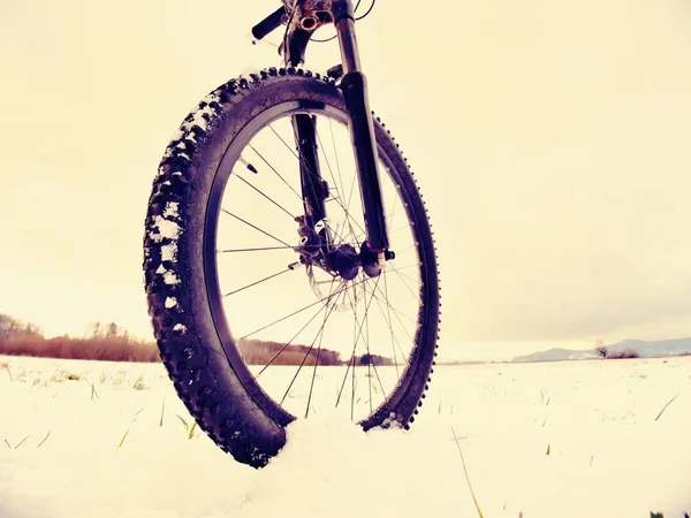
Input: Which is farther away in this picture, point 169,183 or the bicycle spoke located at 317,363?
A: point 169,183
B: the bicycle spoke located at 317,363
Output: B
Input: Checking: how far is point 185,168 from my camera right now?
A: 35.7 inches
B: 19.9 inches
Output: B
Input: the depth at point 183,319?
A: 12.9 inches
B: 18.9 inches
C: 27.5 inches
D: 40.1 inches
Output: B
